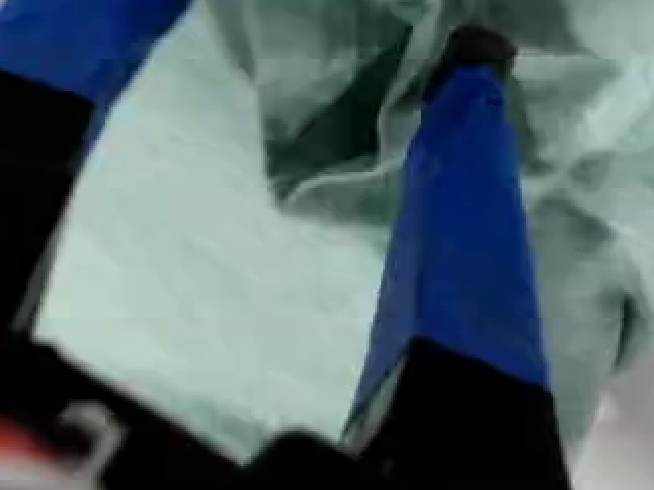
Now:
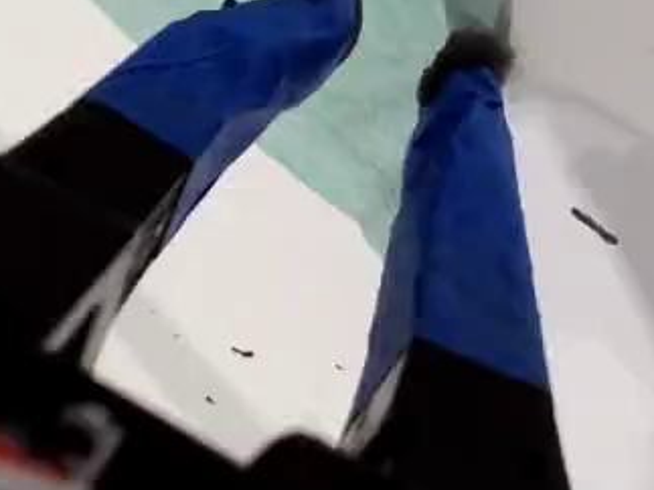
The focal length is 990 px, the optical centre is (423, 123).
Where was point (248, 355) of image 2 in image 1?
out of view
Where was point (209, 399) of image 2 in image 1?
out of view
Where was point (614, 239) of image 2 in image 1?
out of view
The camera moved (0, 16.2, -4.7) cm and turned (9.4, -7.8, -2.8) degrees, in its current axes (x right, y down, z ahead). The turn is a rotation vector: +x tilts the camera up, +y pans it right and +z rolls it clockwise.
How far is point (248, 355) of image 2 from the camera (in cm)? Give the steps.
Match in image 1: out of view, so can't triangulate
Depth: about 35.9 cm
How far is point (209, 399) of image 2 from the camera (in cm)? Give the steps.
Match in image 1: out of view, so can't triangulate
Depth: about 37.6 cm
